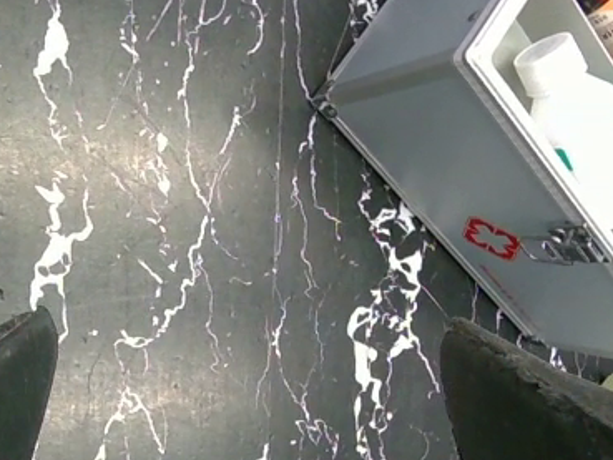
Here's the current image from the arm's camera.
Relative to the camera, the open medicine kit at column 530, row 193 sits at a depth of 0.33 meters.
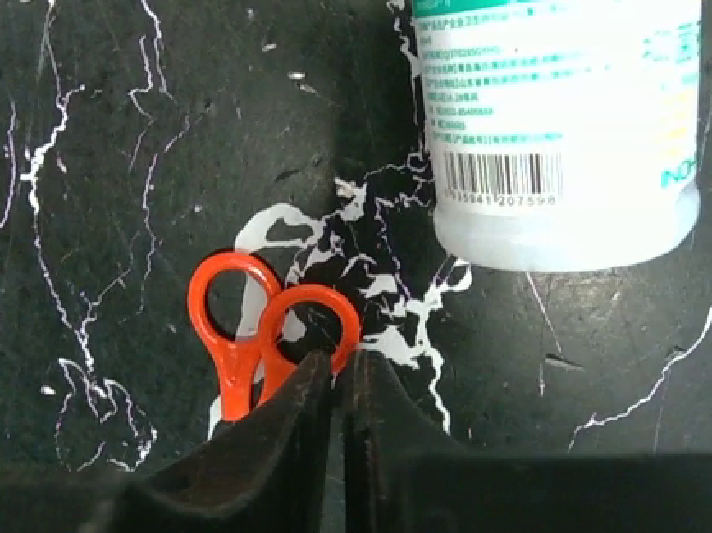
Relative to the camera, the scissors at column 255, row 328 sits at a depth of 0.16 meters.
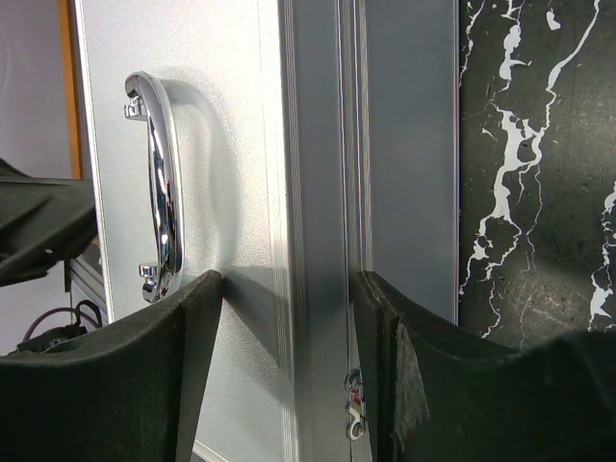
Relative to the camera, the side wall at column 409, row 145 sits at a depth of 0.17 meters.
